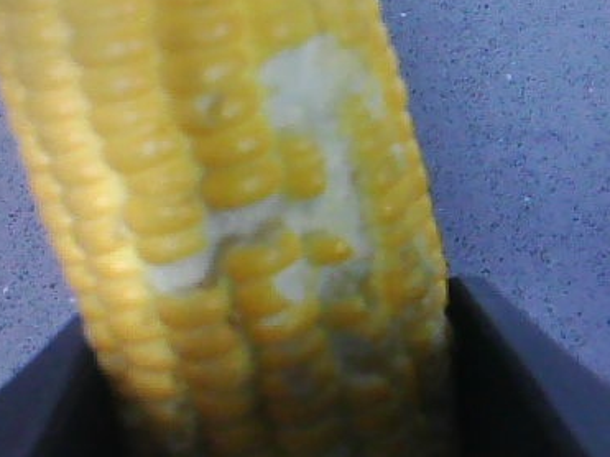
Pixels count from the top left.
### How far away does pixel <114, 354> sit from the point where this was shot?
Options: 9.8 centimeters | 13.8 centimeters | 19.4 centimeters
9.8 centimeters

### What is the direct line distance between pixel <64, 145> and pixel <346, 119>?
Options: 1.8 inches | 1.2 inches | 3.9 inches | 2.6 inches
1.2 inches

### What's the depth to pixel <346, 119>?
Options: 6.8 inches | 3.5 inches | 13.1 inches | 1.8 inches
3.5 inches

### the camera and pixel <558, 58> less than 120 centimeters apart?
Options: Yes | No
Yes

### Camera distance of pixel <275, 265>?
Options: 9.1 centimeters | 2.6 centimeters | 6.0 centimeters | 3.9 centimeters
9.1 centimeters

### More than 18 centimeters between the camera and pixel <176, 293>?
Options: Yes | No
No

